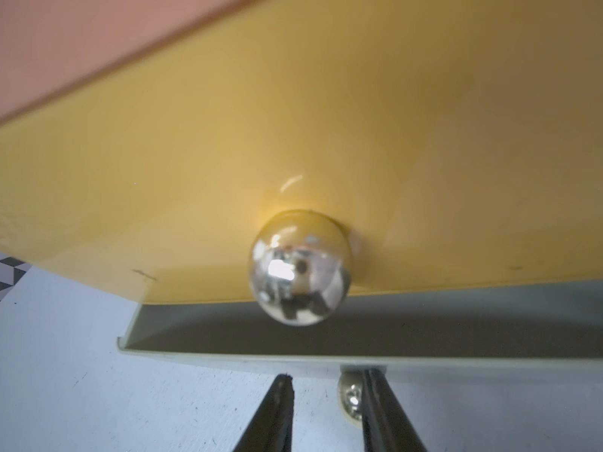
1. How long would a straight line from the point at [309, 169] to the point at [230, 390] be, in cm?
Straight line: 18.6 cm.
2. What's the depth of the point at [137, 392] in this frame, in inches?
Around 8.0 in.
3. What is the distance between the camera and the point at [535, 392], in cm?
The camera is 12.7 cm from the point at [535, 392].
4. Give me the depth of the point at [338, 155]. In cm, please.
About 4.3 cm from the camera.
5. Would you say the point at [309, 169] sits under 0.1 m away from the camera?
Yes.
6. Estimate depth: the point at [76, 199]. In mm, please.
57 mm from the camera.
